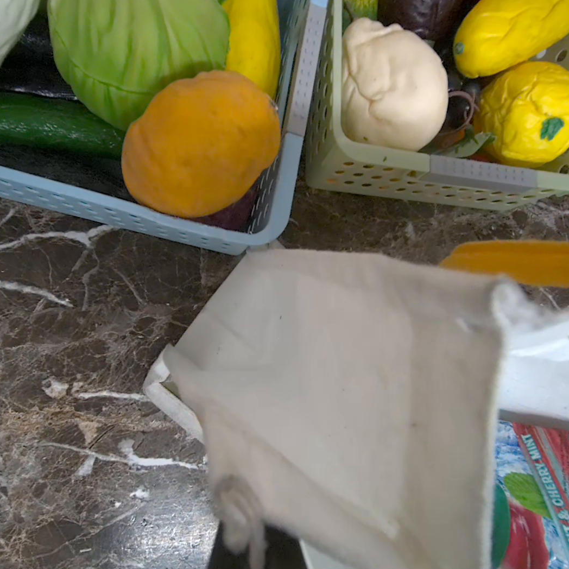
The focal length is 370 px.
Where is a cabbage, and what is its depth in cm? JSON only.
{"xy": [139, 32], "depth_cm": 17.7}
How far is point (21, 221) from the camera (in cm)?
26.4
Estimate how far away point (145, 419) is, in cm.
26.7
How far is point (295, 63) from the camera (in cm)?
22.7
